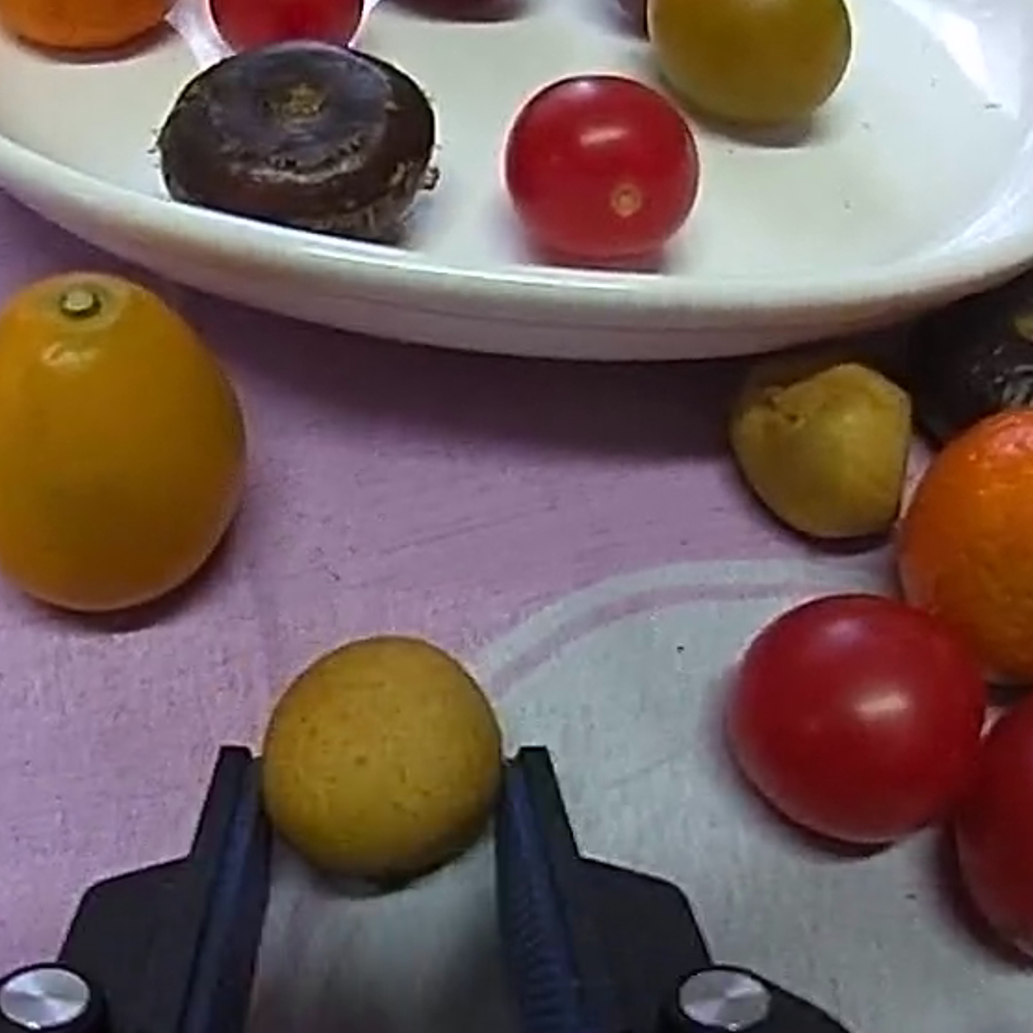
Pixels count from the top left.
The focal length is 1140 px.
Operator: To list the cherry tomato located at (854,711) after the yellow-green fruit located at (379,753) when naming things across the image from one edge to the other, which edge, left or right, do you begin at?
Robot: Left.
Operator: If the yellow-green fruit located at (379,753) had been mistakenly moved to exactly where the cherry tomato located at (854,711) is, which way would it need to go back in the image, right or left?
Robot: Left.
